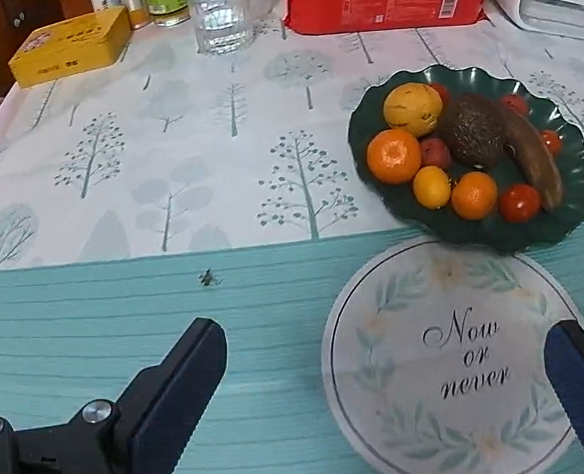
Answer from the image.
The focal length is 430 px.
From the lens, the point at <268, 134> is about 16.4 inches away.
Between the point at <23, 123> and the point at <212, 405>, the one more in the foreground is the point at <212, 405>.
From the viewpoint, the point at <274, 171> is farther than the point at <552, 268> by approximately 3.3 inches.
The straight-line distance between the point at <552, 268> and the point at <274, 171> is 10.2 inches.
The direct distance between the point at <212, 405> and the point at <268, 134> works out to 10.2 inches.
